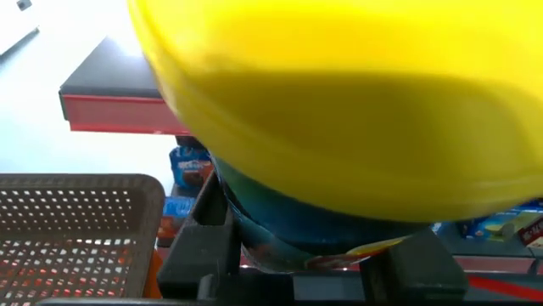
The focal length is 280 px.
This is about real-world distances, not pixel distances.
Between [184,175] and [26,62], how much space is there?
3.823 ft

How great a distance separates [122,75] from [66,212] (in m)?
0.16

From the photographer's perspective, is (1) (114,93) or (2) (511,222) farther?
(2) (511,222)

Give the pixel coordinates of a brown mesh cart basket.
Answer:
[73, 238]

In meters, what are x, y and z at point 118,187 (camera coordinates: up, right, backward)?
(-0.030, -0.160, -0.284)

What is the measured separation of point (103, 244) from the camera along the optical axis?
1.046 feet

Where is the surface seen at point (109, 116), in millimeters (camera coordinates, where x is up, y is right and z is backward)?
(44, -171, -288)

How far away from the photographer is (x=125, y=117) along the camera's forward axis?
0.951 feet

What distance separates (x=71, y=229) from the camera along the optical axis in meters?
0.31

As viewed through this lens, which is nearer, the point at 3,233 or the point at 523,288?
the point at 3,233

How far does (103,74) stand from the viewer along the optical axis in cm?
30.0

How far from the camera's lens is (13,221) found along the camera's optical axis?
0.30 meters

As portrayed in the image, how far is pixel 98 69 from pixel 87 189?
13.3cm

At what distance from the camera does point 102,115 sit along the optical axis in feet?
0.94

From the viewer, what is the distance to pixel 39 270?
299mm

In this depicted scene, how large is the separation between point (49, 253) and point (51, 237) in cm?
1.7

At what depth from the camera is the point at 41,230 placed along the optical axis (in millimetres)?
309
